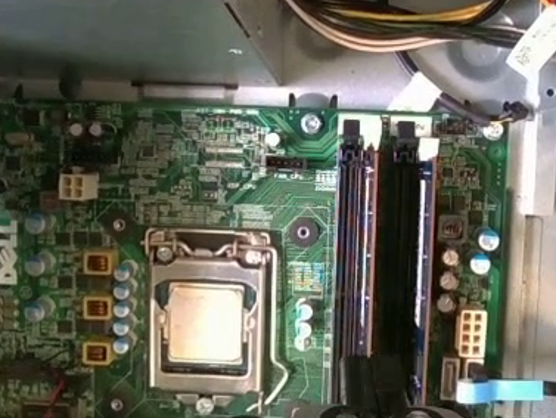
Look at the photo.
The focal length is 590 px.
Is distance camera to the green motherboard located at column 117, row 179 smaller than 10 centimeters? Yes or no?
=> no
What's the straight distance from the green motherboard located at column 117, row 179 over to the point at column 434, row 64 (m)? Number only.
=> 0.138
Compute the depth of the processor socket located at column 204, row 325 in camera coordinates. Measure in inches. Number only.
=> 9.3
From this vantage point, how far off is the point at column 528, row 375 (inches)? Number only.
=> 9.8
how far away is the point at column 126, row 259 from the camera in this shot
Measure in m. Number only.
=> 0.243
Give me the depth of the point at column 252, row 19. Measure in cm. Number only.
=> 15.5
